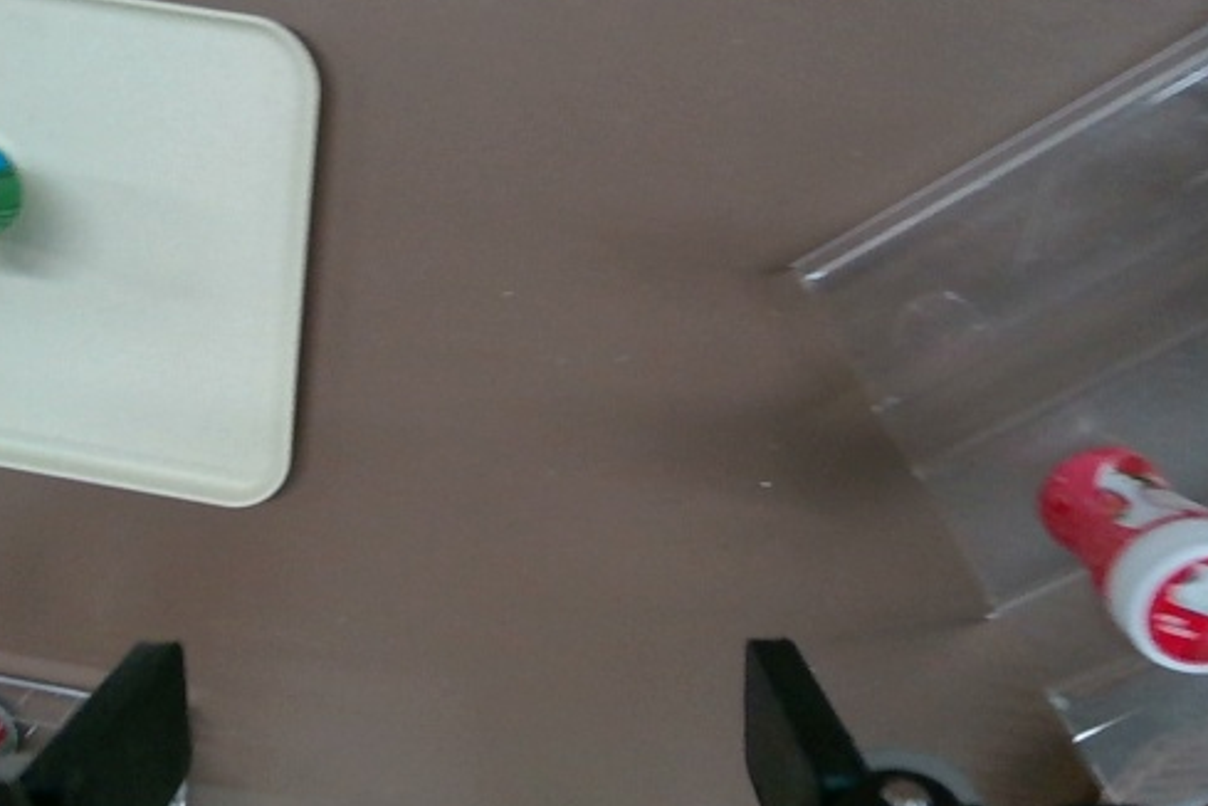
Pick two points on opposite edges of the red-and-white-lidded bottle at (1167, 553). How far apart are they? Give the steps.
True span ≈ 5.5 cm
Endpoints: (1116, 623), (1203, 506)
Span in pixels = √((1203 - 1116)² + (623 - 506)²) = 146 px
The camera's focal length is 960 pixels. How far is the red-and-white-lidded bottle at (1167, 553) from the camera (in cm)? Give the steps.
Distance = focal length · true span / span in pixels = 960 · 5.5 / 146 = 36.2 cm
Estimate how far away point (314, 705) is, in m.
0.586
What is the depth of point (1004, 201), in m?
0.464
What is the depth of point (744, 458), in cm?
51.5
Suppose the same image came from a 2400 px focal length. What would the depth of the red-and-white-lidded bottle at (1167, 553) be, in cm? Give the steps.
Distance = focal length · true span / span in pixels = 2400 · 5.5 / 146 = 90.4 cm
